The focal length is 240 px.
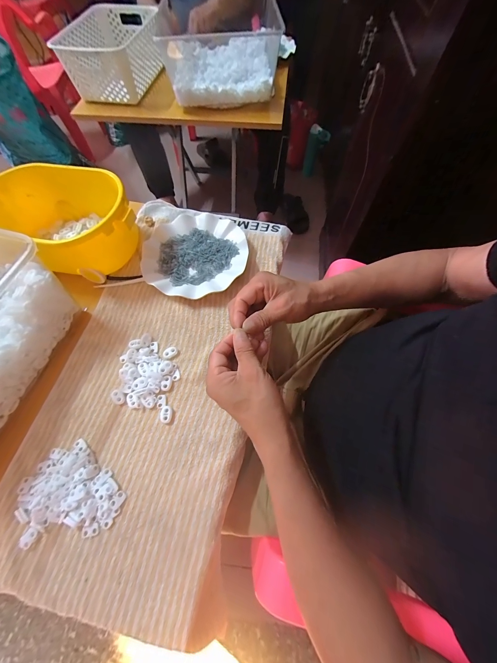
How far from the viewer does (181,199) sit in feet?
3.54

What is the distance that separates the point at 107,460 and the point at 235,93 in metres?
0.87

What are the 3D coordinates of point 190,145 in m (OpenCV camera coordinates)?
(-0.352, -1.127, 1.464)

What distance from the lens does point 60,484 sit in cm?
29.3

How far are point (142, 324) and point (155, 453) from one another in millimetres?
197

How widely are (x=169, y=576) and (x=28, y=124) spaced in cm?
139.7

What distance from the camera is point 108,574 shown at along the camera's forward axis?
26.6 cm

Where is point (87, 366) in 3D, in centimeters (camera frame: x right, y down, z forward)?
(-24.0, 5.1, 35.9)

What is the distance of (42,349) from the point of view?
13.43 inches

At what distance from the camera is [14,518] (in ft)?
0.93

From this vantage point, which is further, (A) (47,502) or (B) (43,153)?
(B) (43,153)

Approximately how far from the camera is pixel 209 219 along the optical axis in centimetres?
46.3

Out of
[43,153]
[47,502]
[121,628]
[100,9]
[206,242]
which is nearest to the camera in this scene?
[121,628]

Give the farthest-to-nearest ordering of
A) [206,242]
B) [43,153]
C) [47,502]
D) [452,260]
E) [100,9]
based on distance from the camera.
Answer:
[43,153] > [100,9] > [206,242] > [452,260] > [47,502]

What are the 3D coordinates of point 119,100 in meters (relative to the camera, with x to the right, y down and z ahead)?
(-0.367, -0.655, 0.685)

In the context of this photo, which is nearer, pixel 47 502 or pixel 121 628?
pixel 121 628

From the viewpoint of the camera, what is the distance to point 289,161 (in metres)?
1.15

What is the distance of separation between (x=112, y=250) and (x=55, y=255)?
75 mm

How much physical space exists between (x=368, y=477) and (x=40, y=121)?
4.815 feet

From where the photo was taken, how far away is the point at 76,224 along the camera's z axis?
0.47 meters

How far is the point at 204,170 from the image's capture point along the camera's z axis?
4.027 ft

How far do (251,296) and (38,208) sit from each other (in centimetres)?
45.4
